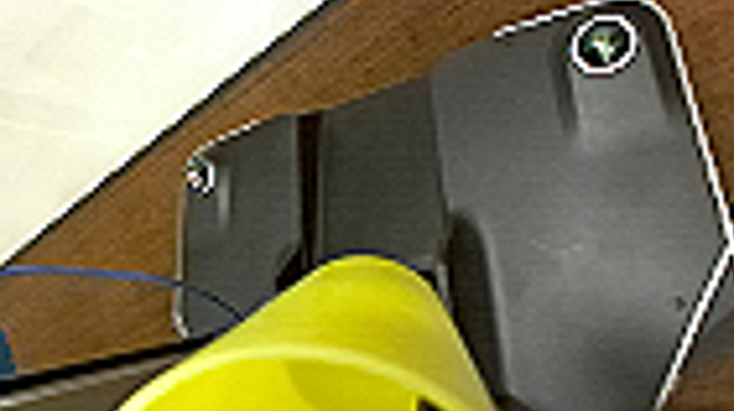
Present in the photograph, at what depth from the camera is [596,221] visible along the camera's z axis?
409 mm

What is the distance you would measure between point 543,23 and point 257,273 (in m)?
0.444

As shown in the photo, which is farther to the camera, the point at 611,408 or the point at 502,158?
the point at 502,158

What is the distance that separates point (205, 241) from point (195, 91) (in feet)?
1.522

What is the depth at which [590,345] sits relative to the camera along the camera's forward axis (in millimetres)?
392

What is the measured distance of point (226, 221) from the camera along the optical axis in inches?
26.20

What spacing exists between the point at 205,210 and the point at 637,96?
22.24 inches

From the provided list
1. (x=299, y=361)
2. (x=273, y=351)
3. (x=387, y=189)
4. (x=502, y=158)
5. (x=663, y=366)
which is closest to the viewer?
(x=273, y=351)

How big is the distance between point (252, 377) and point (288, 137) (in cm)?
51.4

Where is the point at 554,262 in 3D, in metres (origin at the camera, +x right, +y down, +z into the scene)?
(0.170, 0.052, 0.420)

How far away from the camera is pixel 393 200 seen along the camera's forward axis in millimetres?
561

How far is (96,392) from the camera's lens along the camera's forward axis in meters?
0.233

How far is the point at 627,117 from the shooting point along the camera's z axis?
408 mm

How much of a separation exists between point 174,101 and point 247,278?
1.885ft

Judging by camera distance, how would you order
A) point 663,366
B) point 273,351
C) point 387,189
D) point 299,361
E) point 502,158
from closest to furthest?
point 273,351 < point 299,361 < point 663,366 < point 502,158 < point 387,189

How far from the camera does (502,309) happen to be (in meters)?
0.432

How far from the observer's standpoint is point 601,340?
1.278 ft

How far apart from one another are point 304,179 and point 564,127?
32.4 centimetres

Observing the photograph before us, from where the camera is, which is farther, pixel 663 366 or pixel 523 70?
pixel 523 70

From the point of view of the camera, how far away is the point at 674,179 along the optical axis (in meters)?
0.382

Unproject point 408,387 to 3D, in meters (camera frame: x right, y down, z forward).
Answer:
(0.008, 0.035, 0.090)

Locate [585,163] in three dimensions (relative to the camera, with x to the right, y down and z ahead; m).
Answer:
(0.201, -0.038, 0.422)

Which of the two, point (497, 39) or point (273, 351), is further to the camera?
point (497, 39)
